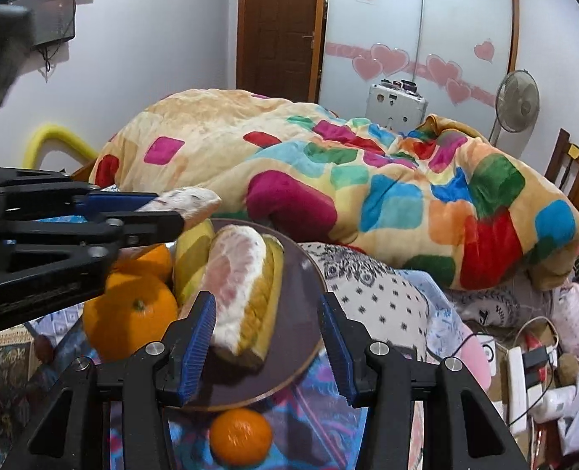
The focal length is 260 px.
The large pomelo wedge seen at (239,286) is how far from the camera? Use a full sentence. Along the camera's viewing axis, the large pomelo wedge seen at (239,286) is 5.9 inches out.
How far away does the small tangerine seen at (240,437) sit from the point where this was shot? Use a full sentence. The small tangerine seen at (240,437) lies at roughly 4.2 inches from the camera.
Next, the distance between the dark round plate seen at (297,294) and the large pomelo wedge seen at (239,286). Use a full sentence. The Euclidean distance from the dark round plate seen at (297,294) to the large pomelo wedge seen at (239,286) measures 2.8 inches.
What's the camera's distance to the dark round plate seen at (297,294)? Use a full sentence. The camera is separated from the dark round plate seen at (297,294) by 8.2 inches.
Which of these is closer to the viewer: the banana seen at (192,252) or the spot at pixel (115,325)? Use a full sentence. Of the banana seen at (192,252) and the spot at pixel (115,325), the camera is closer to the spot at pixel (115,325).
